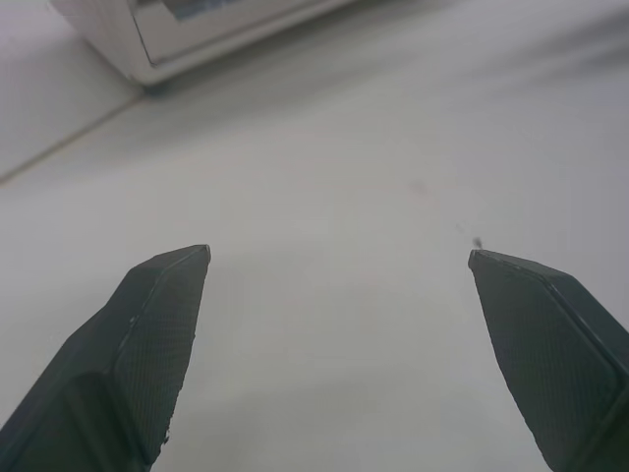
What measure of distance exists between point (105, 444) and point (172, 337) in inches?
0.81

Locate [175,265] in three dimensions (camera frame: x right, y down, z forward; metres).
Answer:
(-0.028, 0.006, 0.079)

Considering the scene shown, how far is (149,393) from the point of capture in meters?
0.07

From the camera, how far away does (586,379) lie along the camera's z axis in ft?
0.20

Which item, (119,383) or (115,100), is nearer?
(119,383)

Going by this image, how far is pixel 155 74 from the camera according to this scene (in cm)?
23.5

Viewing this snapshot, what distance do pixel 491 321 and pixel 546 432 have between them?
1.03 inches

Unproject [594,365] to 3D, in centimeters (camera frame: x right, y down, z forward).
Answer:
(4.4, 2.0, 6.0)

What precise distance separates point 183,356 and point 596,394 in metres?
0.07

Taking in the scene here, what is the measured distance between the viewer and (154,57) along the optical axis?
22.7 cm

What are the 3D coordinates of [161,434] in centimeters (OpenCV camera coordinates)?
(-2.9, 3.7, 7.2)

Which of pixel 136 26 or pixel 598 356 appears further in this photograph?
pixel 136 26

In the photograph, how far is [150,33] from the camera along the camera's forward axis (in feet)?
0.71

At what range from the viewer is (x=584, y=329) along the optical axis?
6.3 centimetres

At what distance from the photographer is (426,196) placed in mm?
196

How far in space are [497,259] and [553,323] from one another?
0.02 m

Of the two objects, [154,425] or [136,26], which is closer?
[154,425]

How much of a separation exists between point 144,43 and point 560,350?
24.4cm

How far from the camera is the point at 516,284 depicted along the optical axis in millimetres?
81

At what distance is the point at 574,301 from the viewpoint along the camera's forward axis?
68 millimetres

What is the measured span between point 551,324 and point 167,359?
71 mm
